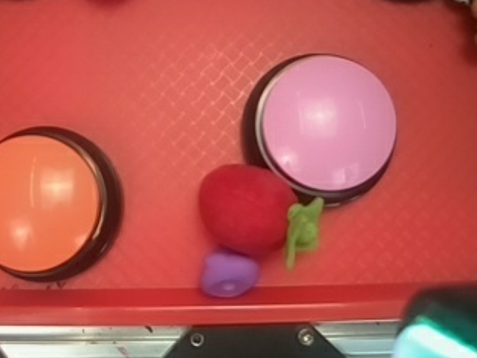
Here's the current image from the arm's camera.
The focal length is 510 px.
In this wrist-camera shot, is the plush strawberry seen at (249,208) to the right or the left of the pink button?
Left
To get to the pink button, does the plush strawberry seen at (249,208) need to travel up or down in the frame?
Up
Assess: is the pink button narrow enough for a finger spread of 4 inches? Return a boolean.
True
